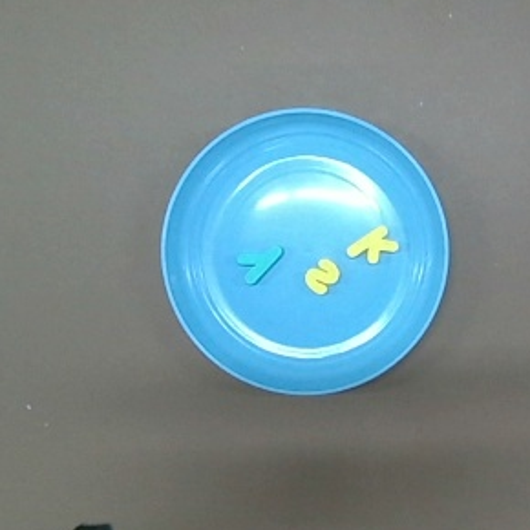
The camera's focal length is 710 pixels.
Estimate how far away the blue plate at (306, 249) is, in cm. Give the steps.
Physical size ≈ 19.7 cm
Edges: (306, 108), (306, 393)
Apparent size = 393 − 108 = 285 px
Depth = focal length × physical size ÷ apparent size = 710 × 19.7 ÷ 285 = 49.1 cm
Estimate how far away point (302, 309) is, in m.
0.503
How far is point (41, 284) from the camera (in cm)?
50.8
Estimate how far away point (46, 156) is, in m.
0.504
